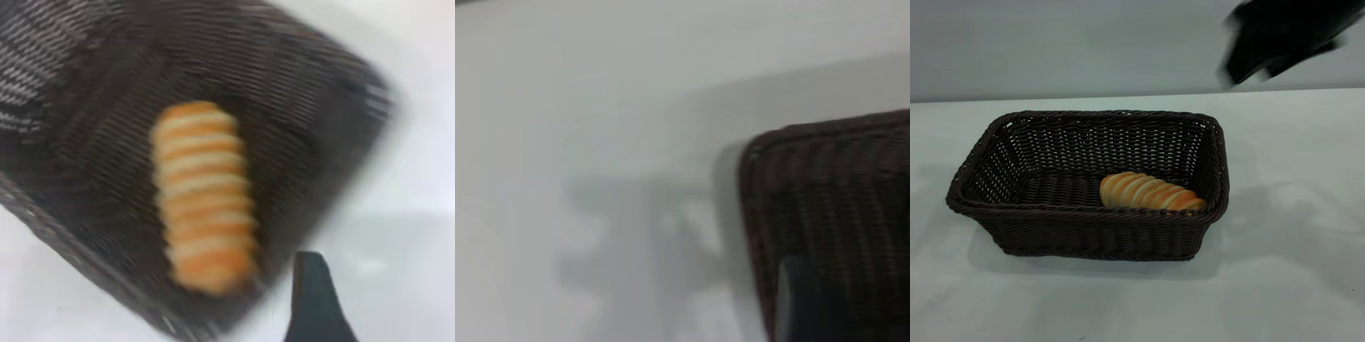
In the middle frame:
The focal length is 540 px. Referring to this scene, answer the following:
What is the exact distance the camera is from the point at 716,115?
0.527m

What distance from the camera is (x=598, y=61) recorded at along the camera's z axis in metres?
0.528

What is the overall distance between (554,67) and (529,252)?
178 mm

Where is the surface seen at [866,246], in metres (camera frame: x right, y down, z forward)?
(0.168, 0.068, 0.505)

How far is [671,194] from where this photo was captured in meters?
0.516

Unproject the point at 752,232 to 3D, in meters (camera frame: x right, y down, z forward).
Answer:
(0.054, 0.048, 0.423)

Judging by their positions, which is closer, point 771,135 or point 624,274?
point 771,135

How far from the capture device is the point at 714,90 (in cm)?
53.0

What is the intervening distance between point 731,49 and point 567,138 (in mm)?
181

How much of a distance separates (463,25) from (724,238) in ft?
1.062

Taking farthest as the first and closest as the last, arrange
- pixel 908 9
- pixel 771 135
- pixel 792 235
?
pixel 908 9 → pixel 792 235 → pixel 771 135

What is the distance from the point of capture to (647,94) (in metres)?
0.526

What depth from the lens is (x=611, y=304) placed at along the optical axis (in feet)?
1.645

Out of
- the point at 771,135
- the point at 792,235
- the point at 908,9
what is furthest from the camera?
the point at 908,9

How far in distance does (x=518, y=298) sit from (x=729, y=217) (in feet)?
0.687

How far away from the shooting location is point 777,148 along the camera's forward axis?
1.401 ft

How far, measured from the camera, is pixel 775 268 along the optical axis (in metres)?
0.420

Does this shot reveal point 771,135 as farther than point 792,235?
No

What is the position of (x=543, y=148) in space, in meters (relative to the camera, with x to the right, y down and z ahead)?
(-0.132, -0.021, 0.515)

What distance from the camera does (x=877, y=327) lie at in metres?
0.499

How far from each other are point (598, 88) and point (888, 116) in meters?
0.262
